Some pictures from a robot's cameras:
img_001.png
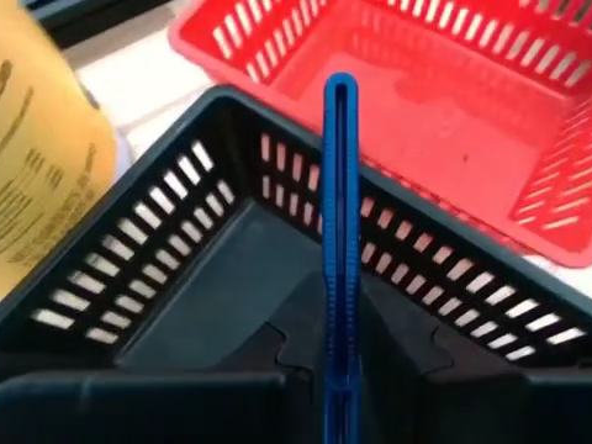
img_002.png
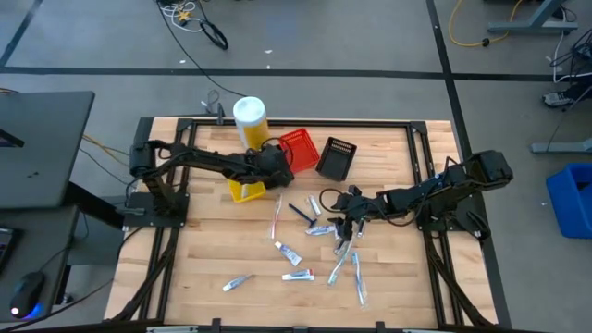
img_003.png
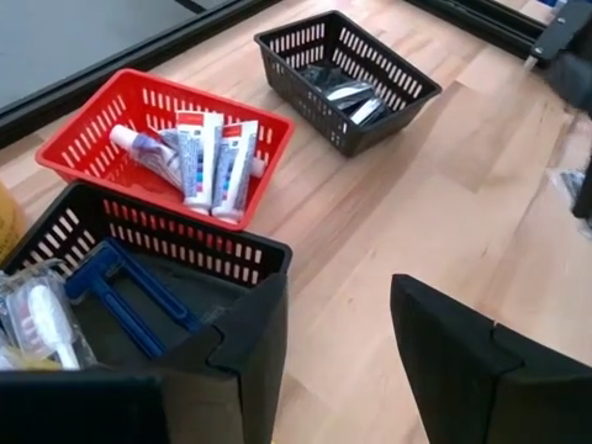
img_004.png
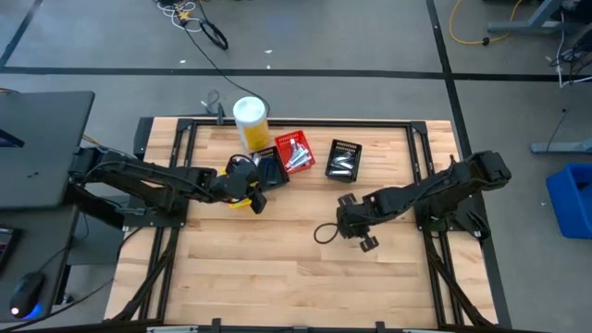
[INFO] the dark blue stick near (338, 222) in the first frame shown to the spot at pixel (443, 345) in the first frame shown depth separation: 41 mm
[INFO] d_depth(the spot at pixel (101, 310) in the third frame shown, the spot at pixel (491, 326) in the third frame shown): 199 mm
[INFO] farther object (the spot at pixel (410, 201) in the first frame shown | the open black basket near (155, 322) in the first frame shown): the open black basket near (155, 322) in the first frame shown
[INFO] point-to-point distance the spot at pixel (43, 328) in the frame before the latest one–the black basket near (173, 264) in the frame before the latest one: 108 mm
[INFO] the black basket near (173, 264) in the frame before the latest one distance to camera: 298 mm
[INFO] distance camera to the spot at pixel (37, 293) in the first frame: 114 mm
